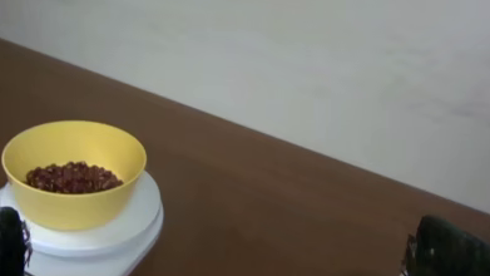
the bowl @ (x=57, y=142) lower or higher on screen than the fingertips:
higher
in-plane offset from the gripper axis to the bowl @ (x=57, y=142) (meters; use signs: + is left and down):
[0.165, 0.148]
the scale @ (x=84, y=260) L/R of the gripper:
left
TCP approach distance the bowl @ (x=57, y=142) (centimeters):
26.7
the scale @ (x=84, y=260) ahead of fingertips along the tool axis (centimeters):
16.5
